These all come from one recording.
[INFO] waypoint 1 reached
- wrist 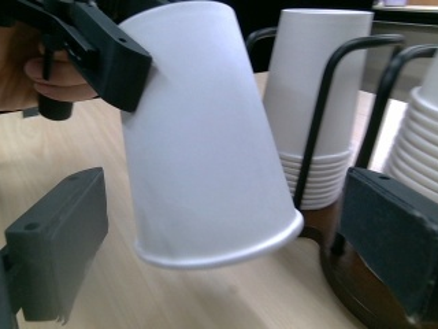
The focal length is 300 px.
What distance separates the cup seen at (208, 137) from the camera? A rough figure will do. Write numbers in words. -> nine centimetres
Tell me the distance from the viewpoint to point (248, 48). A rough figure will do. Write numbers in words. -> twenty-one centimetres
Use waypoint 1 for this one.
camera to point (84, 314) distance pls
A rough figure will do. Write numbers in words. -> sixteen centimetres
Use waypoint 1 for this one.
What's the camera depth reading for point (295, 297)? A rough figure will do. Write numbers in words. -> eighteen centimetres
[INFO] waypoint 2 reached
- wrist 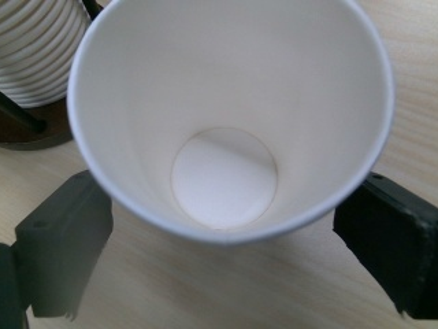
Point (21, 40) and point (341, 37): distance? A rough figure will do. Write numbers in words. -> twelve centimetres
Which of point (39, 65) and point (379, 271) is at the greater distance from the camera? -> point (39, 65)
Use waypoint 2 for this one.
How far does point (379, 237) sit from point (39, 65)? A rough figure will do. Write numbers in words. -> fifteen centimetres
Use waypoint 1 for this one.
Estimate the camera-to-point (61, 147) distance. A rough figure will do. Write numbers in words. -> thirty-two centimetres
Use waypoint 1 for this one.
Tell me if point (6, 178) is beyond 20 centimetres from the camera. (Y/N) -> Y
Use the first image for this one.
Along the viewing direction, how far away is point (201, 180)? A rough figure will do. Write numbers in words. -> nine centimetres
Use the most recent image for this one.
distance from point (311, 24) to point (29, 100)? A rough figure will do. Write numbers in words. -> fourteen centimetres
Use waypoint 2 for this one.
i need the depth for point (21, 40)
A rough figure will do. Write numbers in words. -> twelve centimetres
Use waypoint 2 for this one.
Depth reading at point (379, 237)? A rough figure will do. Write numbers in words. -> eight centimetres
